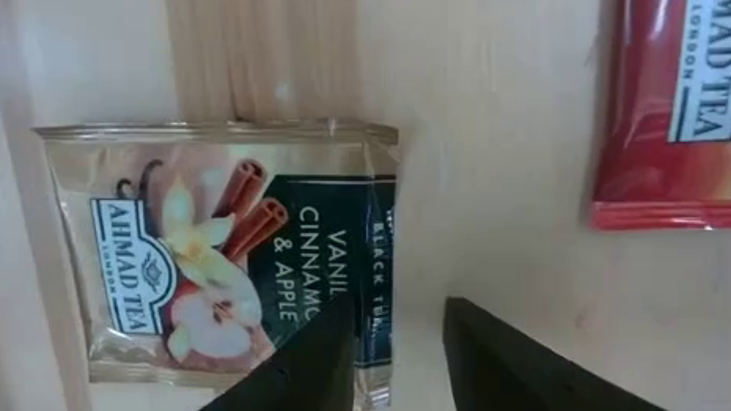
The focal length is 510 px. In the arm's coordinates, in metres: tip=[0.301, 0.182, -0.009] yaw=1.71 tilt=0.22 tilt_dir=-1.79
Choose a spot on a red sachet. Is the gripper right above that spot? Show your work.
Red sachet: at (728, 82)
Spot straight below the gripper: (403, 311)
Error right in the picture ≈ 0.053 m
Error up in the picture ≈ 0.048 m
Picture right, in the arm's axes = (cos(yaw), sin(yaw)) = (cos(1.71), sin(1.71)) = (-0.139, 0.990)
Picture up, in the arm's axes = (-sin(yaw), cos(yaw)) = (-0.990, -0.139)
Move = error right × picture right + error up × picture up = 0.053 × (-0.139, 0.990) + 0.048 × (-0.990, -0.139) = (-0.055, 0.046) m
Goal = tip + move = (0.301, 0.182) + (-0.055, 0.046) = (0.246, 0.228) m
Length of the move = √((-0.055)² + 0.046²) = 0.072 m
Lined up (within 0.02 m)? 0.072 ≥ 0.02, so no
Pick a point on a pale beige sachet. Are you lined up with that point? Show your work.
Pale beige sachet: at (225, 260)
Spot straight below the gripper: (403, 311)
Error right in the picture ≈ -0.039 m
Error up in the picture ≈ 0.011 m
Picture right, in the arm's axes = (cos(yaw), sin(yaw)) = (cos(1.71), sin(1.71)) = (-0.139, 0.990)
Picture up, in the arm's axes = (-sin(yaw), cos(yaw)) = (-0.990, -0.139)
Move = error right × picture right + error up × picture up = -0.039 × (-0.139, 0.990) + 0.011 × (-0.990, -0.139) = (-0.005, -0.040) m
Goal = tip + move = (0.301, 0.182) + (-0.005, -0.040) = (0.296, 0.142) m
Length of the move = √((-0.005)² + (-0.040)²) = 0.040 m
Lined up (within 0.02 m)? 0.040 ≥ 0.02, so no
